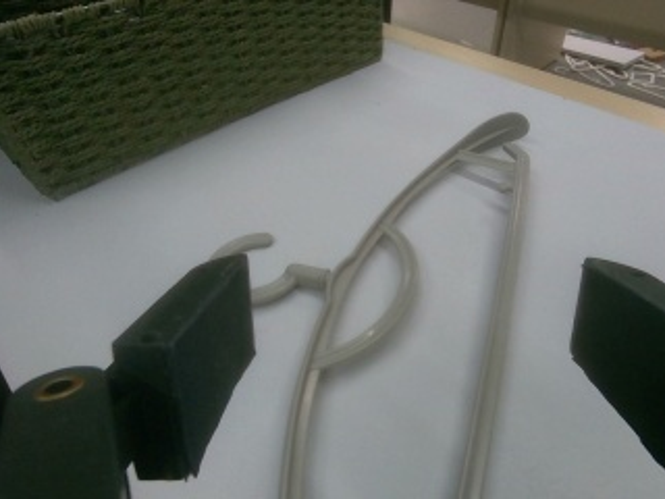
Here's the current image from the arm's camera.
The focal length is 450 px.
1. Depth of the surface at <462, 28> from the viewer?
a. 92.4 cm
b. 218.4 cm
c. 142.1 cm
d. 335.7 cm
b
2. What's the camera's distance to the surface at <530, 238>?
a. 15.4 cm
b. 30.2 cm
b
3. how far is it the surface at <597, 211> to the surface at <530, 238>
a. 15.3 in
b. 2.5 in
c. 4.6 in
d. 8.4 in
b
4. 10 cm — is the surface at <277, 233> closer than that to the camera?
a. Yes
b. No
b
